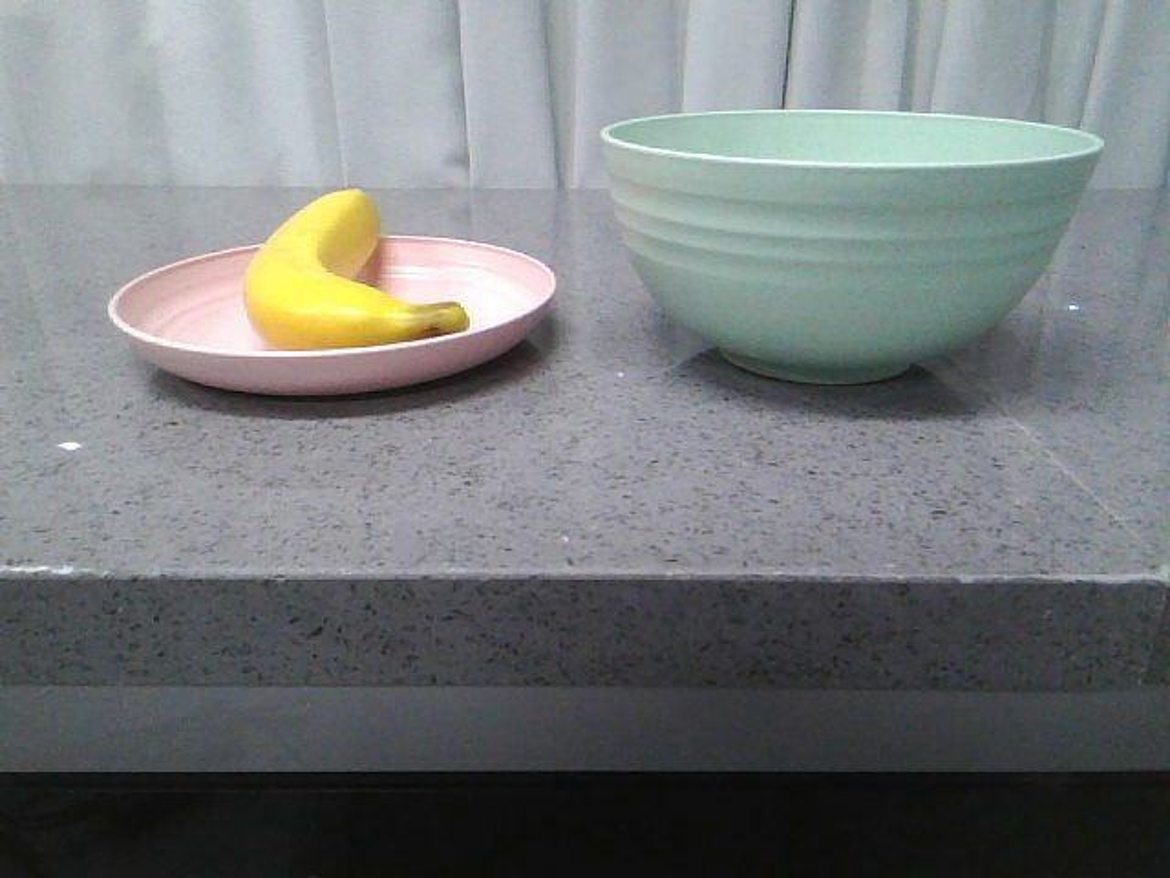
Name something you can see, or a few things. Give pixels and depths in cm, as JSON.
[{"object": "yellow banana", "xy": [302, 289], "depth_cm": 35.8}, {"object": "white curtain", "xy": [97, 96], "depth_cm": 80.6}, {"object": "pink plate", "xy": [192, 321], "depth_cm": 44.1}, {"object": "green bowl", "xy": [796, 246], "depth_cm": 30.8}]
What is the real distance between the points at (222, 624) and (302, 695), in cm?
4.6
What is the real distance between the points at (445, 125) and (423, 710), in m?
0.648
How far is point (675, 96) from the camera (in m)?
0.823
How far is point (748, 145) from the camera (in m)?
0.468
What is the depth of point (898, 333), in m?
0.328
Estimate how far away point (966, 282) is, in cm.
31.7
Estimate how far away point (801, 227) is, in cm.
30.4
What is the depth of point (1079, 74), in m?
0.820
